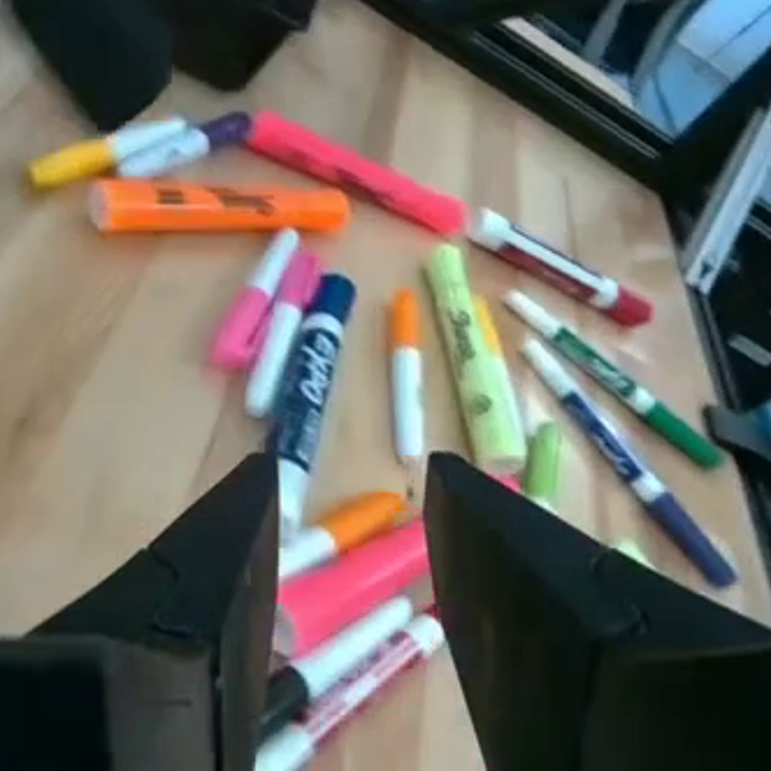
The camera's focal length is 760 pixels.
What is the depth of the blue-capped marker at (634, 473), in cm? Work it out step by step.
Physical size ≈ 13.4 cm
Opposite edges: (525, 345), (729, 583)
Size in the image = √((729 - 525)² + (583 - 345)²) = 313 px
Distance = focal length × physical size / size in the image = 760 × 13.4 / 313 = 32.5 cm
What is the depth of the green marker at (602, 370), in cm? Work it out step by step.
Physical size ≈ 13.5 cm
Opposite edges: (507, 293), (716, 463)
Size in the image = √((716 - 507)² + (463 - 293)²) = 269 px
Distance = focal length × physical size / size in the image = 760 × 13.5 / 269 = 38.1 cm
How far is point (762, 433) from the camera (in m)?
0.412
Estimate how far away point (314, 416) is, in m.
0.252
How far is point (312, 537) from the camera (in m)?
0.229
